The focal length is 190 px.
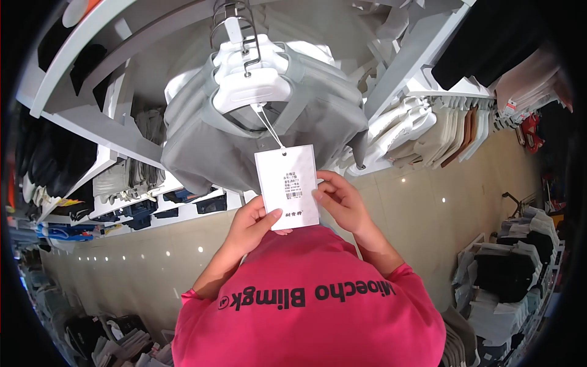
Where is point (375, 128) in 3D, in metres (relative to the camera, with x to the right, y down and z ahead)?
(0.299, -0.192, 0.633)

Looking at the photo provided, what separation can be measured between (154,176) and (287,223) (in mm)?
559

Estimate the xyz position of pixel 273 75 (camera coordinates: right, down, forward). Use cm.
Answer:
(-2.8, -13.8, 22.0)

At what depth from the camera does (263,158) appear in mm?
279

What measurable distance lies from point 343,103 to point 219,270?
0.376m

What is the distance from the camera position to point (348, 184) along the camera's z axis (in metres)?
0.285

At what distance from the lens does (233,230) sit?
0.282 m

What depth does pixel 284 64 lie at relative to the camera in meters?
0.267

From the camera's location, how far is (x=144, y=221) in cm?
115.8

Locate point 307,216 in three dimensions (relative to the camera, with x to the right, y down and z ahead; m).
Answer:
(0.021, 0.060, 0.313)

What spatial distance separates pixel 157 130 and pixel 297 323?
74.2cm

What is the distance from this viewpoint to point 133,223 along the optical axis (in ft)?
3.721

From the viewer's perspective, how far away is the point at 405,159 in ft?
3.975

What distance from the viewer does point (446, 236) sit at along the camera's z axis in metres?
1.306

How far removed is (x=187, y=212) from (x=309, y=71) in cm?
134.9

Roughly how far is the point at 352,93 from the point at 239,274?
15.48 inches

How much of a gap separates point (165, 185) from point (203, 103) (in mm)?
459

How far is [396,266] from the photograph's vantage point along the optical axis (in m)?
0.324

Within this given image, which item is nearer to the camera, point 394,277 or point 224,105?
point 224,105
